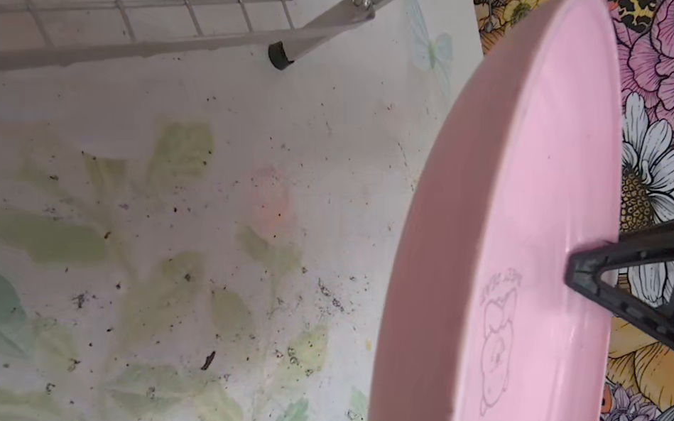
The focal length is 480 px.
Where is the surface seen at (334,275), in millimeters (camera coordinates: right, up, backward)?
(0, -45, -348)

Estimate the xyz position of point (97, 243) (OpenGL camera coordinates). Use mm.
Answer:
(-106, -15, -231)

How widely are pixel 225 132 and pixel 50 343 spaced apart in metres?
0.140

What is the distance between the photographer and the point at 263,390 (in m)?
0.280

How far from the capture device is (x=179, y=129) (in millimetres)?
276

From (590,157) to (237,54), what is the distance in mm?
217

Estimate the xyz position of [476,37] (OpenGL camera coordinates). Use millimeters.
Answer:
(191, 216, -654)

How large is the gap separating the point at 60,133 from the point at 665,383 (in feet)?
2.493

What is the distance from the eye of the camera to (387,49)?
1.531 ft

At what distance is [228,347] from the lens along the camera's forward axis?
0.883 ft

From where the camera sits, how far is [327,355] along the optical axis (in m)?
0.325

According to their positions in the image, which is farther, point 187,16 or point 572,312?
point 187,16

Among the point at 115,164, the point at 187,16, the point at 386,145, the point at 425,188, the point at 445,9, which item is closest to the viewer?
the point at 425,188

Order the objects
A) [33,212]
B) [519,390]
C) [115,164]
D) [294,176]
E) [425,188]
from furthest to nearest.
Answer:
[294,176] → [115,164] → [33,212] → [519,390] → [425,188]

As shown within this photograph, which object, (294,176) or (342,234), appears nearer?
(294,176)

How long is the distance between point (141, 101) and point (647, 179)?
639 mm

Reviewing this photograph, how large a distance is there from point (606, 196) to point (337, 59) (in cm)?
23.8

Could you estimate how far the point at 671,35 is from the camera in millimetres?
597

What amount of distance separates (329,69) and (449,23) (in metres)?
0.272

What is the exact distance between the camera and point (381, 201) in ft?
1.349

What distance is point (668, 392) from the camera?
0.621 m

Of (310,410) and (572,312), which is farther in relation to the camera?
(310,410)

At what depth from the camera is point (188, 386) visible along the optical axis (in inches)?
9.71
